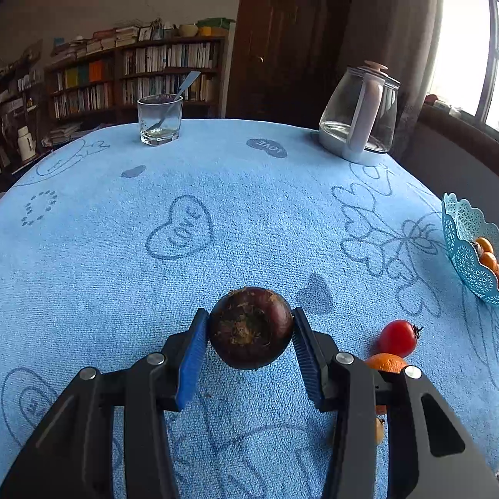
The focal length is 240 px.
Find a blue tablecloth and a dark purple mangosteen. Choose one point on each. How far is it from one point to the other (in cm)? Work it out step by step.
Blue tablecloth: at (214, 184), depth ≈ 25.6 cm
Dark purple mangosteen: at (250, 332), depth ≈ 10.3 cm
Offset across the image ≈ 12.0 cm
Depth offset = 25.6 − 10.3 = 15.3 cm
Total distance = √(offset across the image² + depth offset²) = √(12.0² + 15.3²) = 19.4 cm
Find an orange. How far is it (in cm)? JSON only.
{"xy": [387, 363], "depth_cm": 10.9}
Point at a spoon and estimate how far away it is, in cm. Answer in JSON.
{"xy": [159, 119], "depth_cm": 30.9}
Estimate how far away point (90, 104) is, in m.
1.361
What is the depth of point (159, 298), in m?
0.152
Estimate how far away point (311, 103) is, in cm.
160.8
